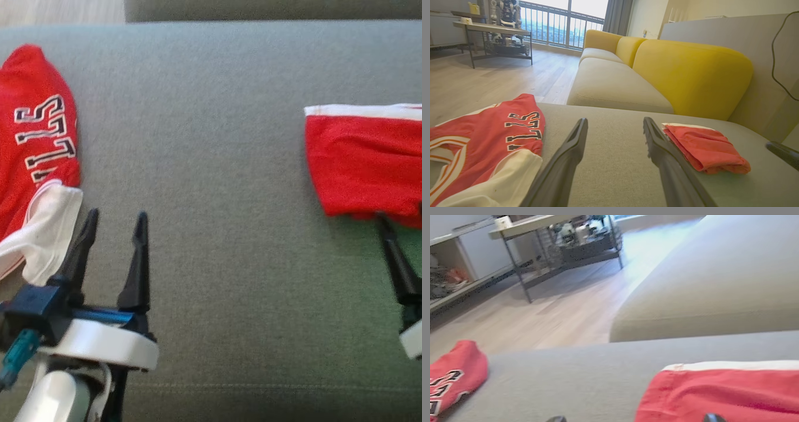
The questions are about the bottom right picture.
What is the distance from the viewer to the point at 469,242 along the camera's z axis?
271.3cm

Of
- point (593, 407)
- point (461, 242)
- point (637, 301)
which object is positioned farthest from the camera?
point (461, 242)

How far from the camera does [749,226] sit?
3.415 ft

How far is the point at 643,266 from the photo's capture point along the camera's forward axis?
2.532m

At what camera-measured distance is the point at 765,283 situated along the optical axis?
61.5 centimetres

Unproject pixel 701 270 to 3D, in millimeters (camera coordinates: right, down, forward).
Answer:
(188, -100, 757)

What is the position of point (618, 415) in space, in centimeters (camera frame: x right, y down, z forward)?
(0.4, 9.3, 31.7)

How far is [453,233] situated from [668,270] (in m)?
2.150

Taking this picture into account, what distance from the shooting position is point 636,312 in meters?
0.704

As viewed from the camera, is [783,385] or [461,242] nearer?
[783,385]

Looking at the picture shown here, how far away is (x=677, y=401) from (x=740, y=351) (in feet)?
0.558

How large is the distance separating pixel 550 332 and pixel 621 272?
3.056 ft

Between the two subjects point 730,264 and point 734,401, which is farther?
point 730,264

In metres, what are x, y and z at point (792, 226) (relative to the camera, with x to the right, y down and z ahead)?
(0.465, -0.238, 0.928)

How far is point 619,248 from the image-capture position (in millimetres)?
2828

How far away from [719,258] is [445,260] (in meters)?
2.492

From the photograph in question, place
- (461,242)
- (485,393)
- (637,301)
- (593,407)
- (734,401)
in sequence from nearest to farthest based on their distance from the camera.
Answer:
1. (734,401)
2. (593,407)
3. (485,393)
4. (637,301)
5. (461,242)

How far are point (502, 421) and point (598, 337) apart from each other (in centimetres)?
119.5

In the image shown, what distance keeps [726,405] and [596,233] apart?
3.189 m

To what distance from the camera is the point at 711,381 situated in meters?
0.237

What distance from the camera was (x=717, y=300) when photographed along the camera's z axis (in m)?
0.628

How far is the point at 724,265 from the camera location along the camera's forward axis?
0.752 metres

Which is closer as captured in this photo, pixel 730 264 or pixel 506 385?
pixel 506 385
